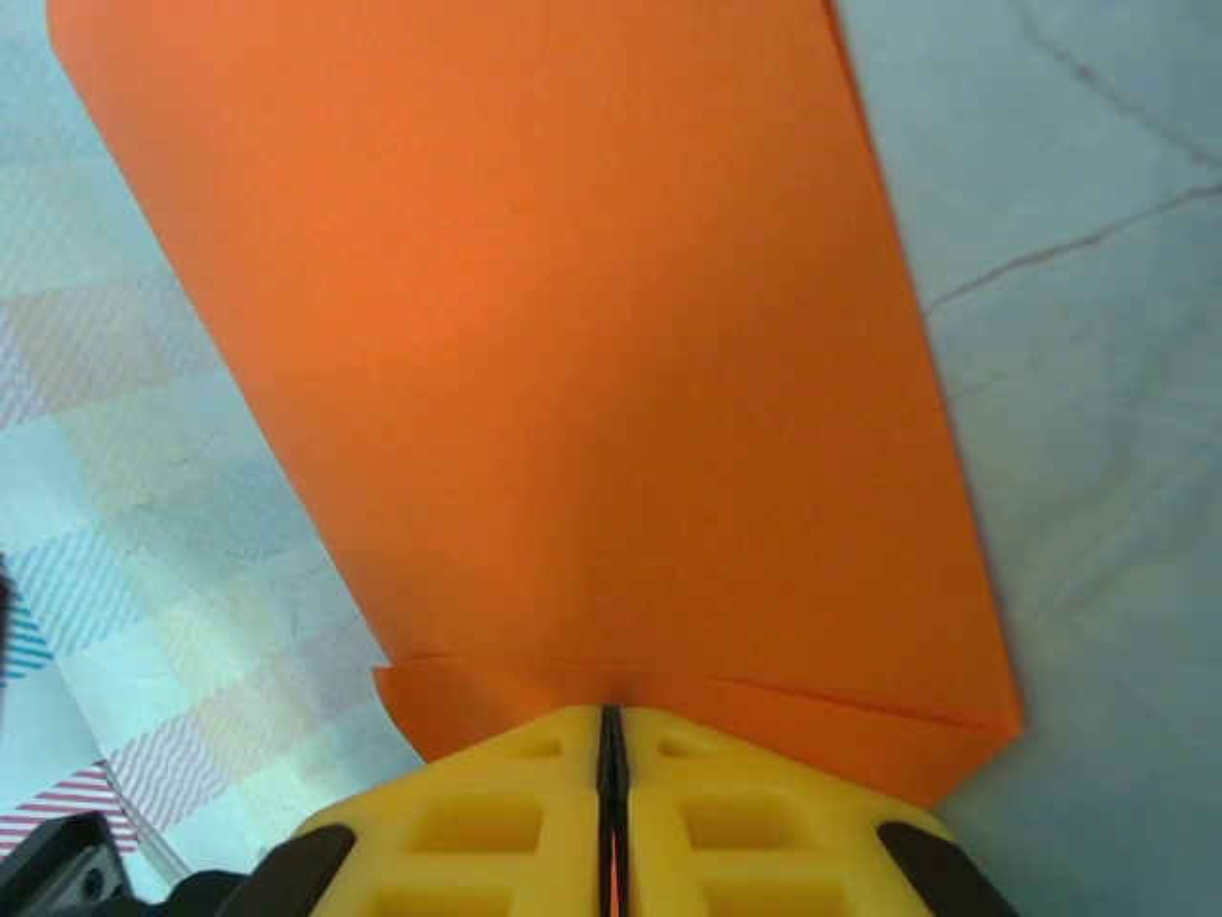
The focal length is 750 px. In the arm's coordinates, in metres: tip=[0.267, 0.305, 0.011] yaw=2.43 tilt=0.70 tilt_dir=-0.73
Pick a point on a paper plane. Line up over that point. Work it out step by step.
Paper plane: at (573, 344)
Where the gripper would land: (624, 734)
Offset right in the picture: about -0.005 m
Offset up in the picture: about 0.050 m
Picture right, in the arm's axes = (cos(yaw), sin(yaw)) = (cos(2.43), sin(2.43)) = (-0.757, 0.653)
Picture up, in the arm's axes = (-sin(yaw), cos(yaw)) = (-0.653, -0.757)
Move = offset right * picture right + offset up * picture up = -0.005 * (-0.757, 0.653) + 0.050 * (-0.653, -0.757) = (-0.029, -0.041) m
New position = tip + move = (0.267, 0.305) + (-0.029, -0.041) = (0.238, 0.264) m
Length of the move = sqrt((-0.029)^2 + (-0.041)^2) = 0.050 m
Lined up before moving (within 0.02 m)? 0.050 >= 0.02, so no
